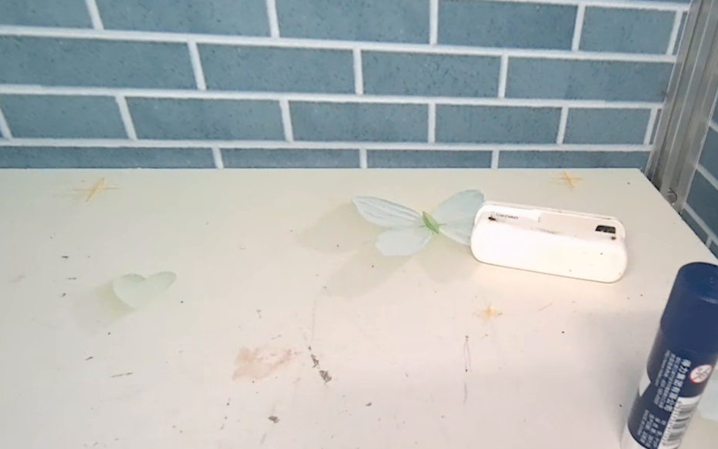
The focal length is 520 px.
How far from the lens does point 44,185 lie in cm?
46.8

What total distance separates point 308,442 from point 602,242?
21.4cm

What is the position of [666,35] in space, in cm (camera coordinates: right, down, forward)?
(27.5, -15.9, 42.8)

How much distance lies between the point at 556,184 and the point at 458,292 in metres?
0.167

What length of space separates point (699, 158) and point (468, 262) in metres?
0.276

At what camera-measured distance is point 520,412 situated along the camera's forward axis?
247 mm

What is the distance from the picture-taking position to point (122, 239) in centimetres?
39.8

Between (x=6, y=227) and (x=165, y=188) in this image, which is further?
(x=165, y=188)

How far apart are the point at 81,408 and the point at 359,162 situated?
0.950 feet

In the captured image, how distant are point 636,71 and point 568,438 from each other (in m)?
0.348

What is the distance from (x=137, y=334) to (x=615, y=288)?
0.291 m

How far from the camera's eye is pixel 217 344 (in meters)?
0.306

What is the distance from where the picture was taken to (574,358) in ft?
0.899

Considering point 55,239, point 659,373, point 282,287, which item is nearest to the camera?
point 659,373

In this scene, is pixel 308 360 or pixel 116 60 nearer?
pixel 308 360

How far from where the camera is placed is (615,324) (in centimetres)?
29.3

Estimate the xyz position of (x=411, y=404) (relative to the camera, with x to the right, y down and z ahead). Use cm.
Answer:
(2.8, 8.6, 25.9)

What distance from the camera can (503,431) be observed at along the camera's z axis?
0.785ft

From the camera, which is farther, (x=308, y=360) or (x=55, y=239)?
(x=55, y=239)

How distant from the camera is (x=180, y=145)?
510 millimetres

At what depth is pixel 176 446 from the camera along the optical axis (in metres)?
0.253

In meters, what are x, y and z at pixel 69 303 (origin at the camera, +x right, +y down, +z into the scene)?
(-0.159, 0.045, 0.343)

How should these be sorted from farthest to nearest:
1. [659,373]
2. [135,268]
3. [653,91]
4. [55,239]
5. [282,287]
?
[653,91] → [55,239] → [135,268] → [282,287] → [659,373]
